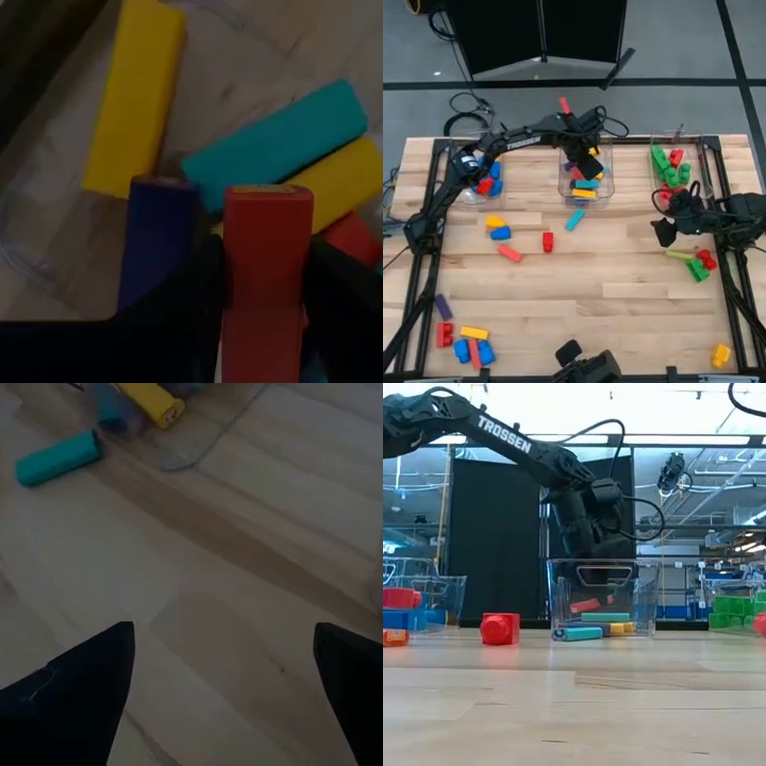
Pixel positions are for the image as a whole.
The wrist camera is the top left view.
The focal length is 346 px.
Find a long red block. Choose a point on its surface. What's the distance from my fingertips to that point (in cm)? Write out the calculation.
Where the fingertips would meet: at (268, 255), depth ≈ 11.0 cm
Long red block: at (265, 265), depth ≈ 9.0 cm
Forward = object depth - fingertip depth = 9.0 - 11.0 = -2.0 cm
Right of the fingertips ≈ -0.3 cm
Down from the fingertips ≈ -0.1 cm
Distance = √(forward² + right² + down²) = √((-2.0)² + (-0.3)² + (-0.1)²) = 2.0 cm
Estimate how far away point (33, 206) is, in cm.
14.4
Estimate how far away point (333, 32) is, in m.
0.153
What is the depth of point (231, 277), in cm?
9.0
